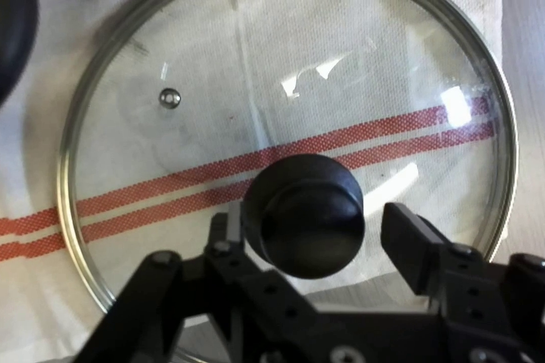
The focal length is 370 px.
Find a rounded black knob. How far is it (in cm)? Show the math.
Position in the image: (303, 223)
Opposite edges: (303, 154), (303, 277)
Size in the image = 277 - 154 = 123 px
Actual size ≈ 5.7 cm
Depth = focal length · actual size / size in the image = 370 · 5.7 / 123 = 17.1 cm
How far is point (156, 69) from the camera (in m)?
0.192
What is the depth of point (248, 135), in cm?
20.5
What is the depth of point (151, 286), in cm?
10.3
